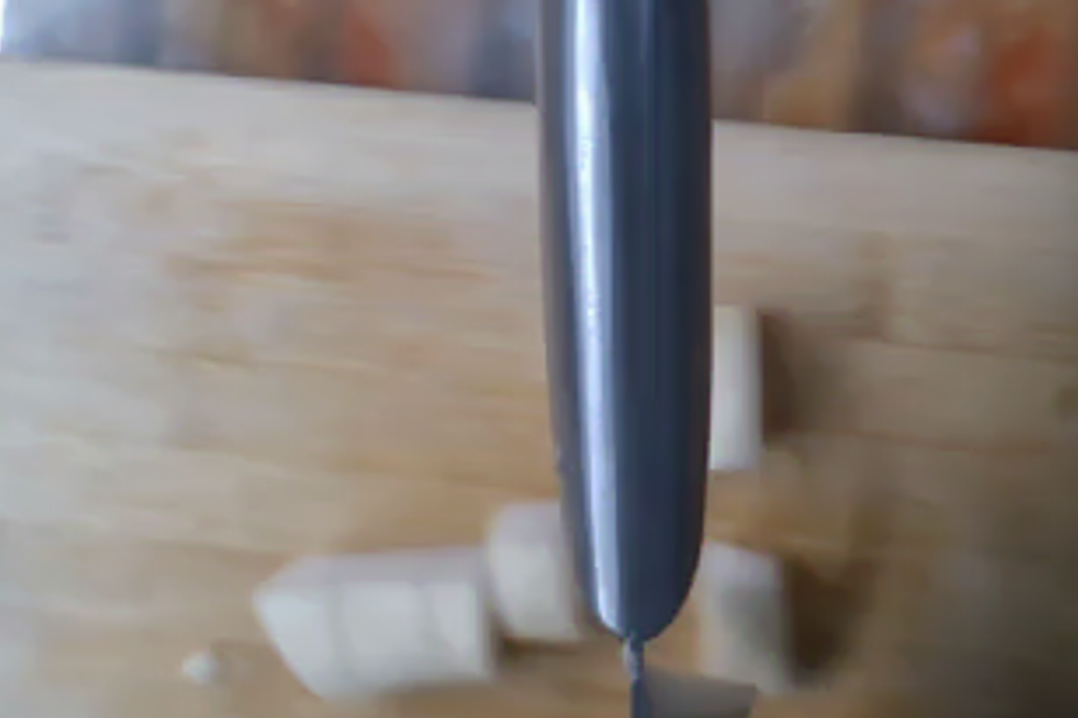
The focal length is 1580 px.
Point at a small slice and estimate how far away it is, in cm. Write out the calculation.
Location: (372, 618)
Opposite edges: (270, 635), (486, 611)
Apparent size = √((486 - 270)² + (635 - 611)²) = 217 px
Real size ≈ 4.3 cm
Distance from the camera = focal length × real size / apparent size = 1580 × 4.3 / 217 = 31.3 cm
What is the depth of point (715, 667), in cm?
30.2
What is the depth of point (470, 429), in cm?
32.4
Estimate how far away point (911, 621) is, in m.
0.31
